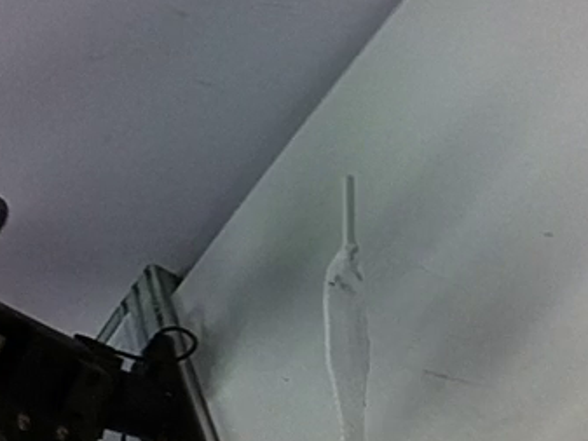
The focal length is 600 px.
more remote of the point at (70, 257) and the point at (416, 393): point at (70, 257)
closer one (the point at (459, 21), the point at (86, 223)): point at (459, 21)
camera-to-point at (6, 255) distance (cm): 64.5
